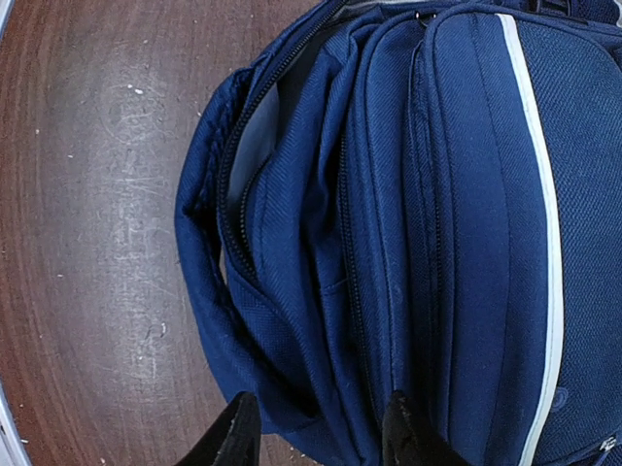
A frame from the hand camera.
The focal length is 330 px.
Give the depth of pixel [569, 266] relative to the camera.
11.4 centimetres

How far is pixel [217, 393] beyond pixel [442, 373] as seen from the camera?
4.2 centimetres

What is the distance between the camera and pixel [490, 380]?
11.1 centimetres

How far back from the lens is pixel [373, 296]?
10.7 centimetres

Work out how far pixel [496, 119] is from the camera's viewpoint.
11.4 centimetres

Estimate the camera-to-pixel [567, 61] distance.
11.9 centimetres

